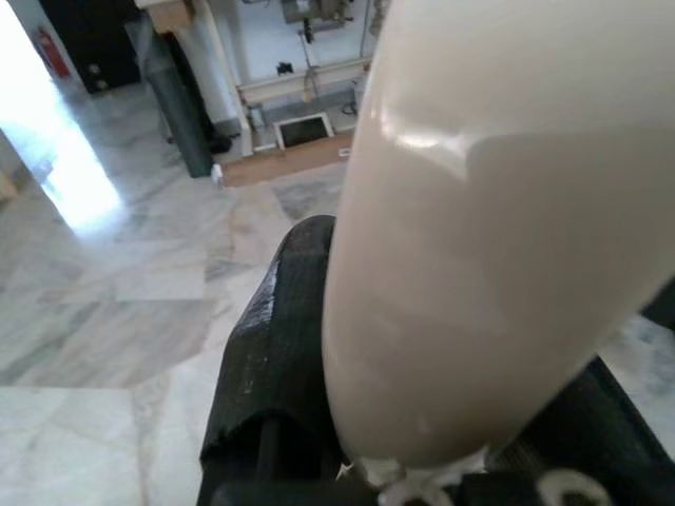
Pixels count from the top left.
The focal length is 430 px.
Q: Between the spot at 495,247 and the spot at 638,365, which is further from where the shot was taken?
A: the spot at 638,365
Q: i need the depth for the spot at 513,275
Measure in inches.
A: 2.4 inches
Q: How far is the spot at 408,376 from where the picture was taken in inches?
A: 2.9 inches
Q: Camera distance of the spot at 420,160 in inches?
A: 2.4 inches
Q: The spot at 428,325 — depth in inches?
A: 2.7 inches
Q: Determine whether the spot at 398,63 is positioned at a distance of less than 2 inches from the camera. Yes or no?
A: no
